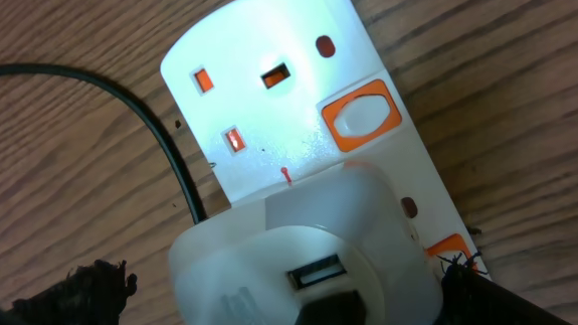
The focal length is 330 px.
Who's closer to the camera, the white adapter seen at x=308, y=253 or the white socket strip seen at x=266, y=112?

The white adapter.

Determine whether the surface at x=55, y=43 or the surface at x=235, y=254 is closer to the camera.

The surface at x=235, y=254.

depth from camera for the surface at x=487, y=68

4.3 in.

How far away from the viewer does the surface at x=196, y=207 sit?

5.6 in.

